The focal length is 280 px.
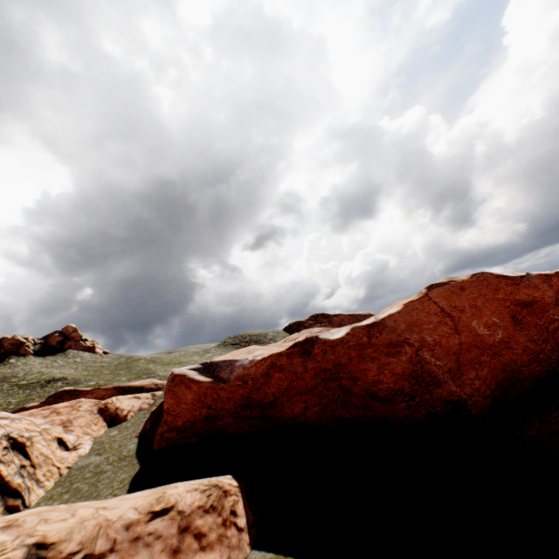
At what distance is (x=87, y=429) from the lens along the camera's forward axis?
2542cm

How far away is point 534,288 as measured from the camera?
64.3 feet

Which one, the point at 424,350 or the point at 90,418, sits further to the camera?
the point at 90,418

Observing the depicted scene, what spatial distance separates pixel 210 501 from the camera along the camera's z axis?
11984 millimetres

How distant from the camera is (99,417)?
90.1 ft

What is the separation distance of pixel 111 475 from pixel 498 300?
2805 centimetres

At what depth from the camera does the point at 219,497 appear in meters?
12.3

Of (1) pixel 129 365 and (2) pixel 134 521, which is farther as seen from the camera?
(1) pixel 129 365

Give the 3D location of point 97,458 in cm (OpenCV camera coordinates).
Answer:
(-1377, 1351, 2114)

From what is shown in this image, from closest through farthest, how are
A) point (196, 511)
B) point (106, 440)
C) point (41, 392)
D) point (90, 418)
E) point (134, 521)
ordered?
point (134, 521) → point (196, 511) → point (106, 440) → point (90, 418) → point (41, 392)

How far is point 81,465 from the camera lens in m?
20.4

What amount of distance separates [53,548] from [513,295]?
26484 mm

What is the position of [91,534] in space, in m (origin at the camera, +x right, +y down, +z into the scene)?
(-6.58, 8.90, 9.77)

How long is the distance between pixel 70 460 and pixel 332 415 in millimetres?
19828

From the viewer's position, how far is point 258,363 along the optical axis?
62.6 feet

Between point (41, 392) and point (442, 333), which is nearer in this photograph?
point (442, 333)

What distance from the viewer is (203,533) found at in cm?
1089

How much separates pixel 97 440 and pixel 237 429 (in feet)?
44.8

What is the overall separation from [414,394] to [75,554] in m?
17.5

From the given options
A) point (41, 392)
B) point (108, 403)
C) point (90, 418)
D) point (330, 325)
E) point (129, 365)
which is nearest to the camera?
point (90, 418)

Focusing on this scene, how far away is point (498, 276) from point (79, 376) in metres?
60.5

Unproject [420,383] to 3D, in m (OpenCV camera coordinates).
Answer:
(8.75, 6.47, 17.33)

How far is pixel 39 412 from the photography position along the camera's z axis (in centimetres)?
2648
